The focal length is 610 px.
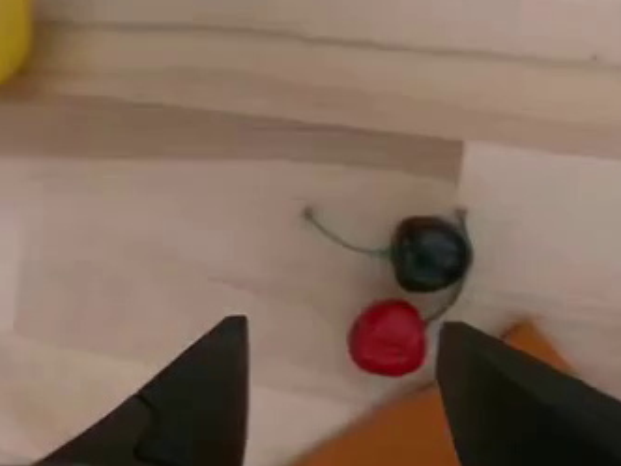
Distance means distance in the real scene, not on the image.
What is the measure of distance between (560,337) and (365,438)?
7.2 centimetres

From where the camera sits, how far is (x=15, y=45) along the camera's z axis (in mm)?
195

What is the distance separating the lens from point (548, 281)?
0.20 meters

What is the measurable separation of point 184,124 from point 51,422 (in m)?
0.12

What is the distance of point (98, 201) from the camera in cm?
21.9

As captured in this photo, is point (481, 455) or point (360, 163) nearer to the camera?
point (481, 455)

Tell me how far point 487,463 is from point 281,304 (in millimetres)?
128

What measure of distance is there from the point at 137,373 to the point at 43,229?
0.211 feet

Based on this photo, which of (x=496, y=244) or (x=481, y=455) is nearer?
(x=481, y=455)

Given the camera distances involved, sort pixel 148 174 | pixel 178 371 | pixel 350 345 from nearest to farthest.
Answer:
pixel 178 371, pixel 350 345, pixel 148 174

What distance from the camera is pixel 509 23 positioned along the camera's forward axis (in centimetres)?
19.8

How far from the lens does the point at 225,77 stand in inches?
8.28

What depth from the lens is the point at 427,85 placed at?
0.20 metres

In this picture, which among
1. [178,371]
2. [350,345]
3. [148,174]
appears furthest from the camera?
[148,174]

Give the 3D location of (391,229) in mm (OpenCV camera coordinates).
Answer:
(27, -1, 206)

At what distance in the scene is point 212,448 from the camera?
0.07m

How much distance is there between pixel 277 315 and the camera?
0.696 feet

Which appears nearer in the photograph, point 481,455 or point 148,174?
point 481,455

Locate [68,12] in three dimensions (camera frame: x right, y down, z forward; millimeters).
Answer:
(-88, -80, 216)

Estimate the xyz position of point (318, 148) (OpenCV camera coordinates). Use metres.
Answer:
(0.002, -0.029, 0.207)

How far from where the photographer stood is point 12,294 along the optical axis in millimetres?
225

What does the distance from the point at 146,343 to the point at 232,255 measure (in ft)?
0.15

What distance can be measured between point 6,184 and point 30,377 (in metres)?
0.07
